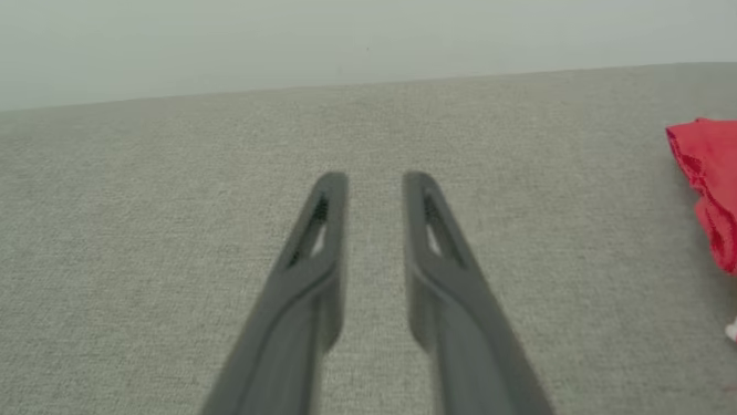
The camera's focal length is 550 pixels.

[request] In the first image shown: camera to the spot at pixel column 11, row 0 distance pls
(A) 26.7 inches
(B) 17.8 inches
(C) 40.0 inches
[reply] A
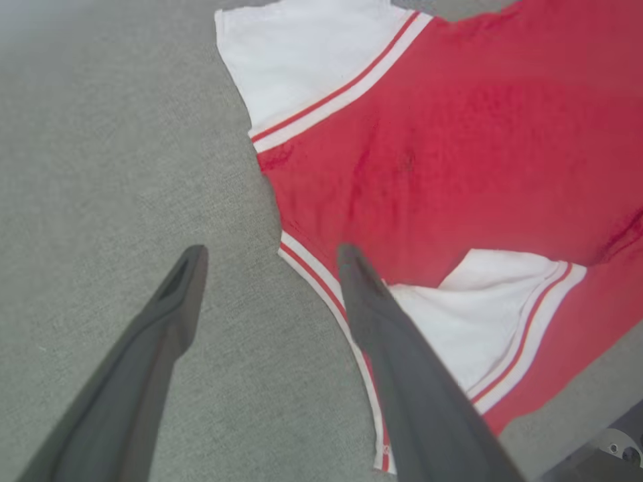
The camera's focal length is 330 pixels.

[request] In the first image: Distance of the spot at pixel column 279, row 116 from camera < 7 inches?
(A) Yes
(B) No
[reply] B
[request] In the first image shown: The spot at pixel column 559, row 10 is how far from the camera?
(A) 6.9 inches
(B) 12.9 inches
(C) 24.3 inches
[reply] C
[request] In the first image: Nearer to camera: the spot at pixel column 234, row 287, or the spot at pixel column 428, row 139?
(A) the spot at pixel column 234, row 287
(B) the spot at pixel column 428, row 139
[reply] A
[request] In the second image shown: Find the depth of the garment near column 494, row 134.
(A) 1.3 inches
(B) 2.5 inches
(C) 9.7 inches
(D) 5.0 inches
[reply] C
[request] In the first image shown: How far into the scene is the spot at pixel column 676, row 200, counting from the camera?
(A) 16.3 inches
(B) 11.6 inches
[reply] B
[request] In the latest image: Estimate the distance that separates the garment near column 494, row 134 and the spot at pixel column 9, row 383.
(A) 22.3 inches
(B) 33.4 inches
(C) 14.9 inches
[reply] C
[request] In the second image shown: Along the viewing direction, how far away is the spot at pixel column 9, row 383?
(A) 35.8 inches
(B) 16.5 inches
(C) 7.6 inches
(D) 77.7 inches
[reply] C
